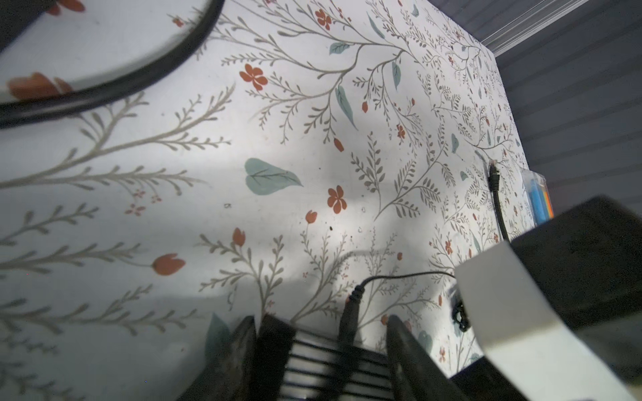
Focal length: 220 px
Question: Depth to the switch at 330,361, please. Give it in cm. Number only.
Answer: 9.5

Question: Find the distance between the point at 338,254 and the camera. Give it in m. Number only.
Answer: 0.136

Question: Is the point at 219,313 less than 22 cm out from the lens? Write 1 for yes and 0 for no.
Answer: 1

